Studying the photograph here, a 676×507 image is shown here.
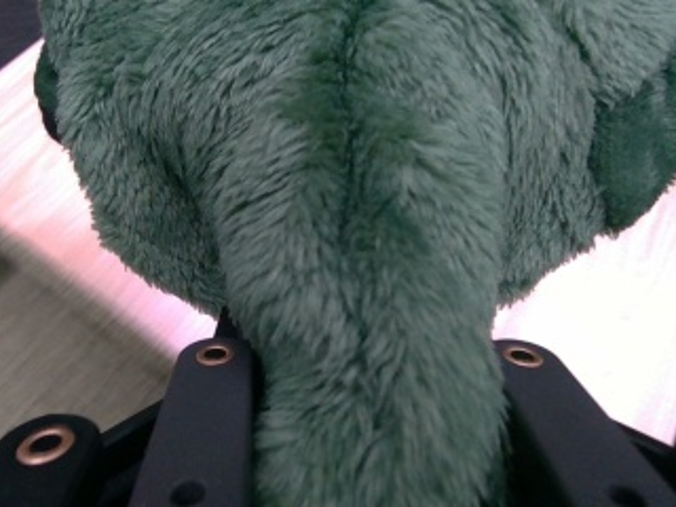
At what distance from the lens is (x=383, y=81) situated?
7.3cm

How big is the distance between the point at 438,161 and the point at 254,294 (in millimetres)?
35

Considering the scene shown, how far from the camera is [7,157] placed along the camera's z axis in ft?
1.129

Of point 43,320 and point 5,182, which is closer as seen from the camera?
point 43,320

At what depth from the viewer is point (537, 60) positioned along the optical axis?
8.0 cm

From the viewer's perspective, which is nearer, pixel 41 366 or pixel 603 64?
pixel 603 64

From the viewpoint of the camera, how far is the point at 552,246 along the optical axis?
3.68 inches

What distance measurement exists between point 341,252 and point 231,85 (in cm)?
3.3

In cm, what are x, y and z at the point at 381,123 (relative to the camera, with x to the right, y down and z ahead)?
(0.7, -2.0, 7.2)

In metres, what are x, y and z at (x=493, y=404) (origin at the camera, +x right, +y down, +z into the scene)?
(0.022, 0.022, 0.068)

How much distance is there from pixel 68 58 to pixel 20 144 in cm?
34.5

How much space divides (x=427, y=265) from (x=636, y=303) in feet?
1.076

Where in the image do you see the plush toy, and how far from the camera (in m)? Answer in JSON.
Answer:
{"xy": [360, 212], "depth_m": 0.070}

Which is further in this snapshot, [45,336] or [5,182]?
[5,182]

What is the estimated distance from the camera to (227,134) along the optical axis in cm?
7.5

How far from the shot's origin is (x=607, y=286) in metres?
0.335

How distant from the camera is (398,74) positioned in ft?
0.241

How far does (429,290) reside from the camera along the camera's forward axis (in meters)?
0.067
